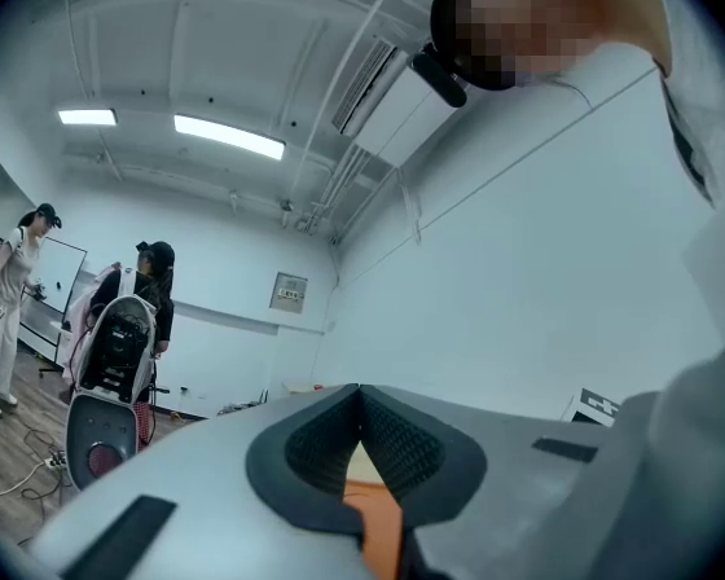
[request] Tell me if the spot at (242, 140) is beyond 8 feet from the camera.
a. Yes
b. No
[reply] b. No
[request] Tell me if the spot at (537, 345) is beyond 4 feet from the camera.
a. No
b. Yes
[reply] a. No
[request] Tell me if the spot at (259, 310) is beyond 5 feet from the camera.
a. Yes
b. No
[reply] a. Yes
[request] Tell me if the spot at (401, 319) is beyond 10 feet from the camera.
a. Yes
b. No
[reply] b. No
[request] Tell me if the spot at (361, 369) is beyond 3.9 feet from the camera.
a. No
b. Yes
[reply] b. Yes
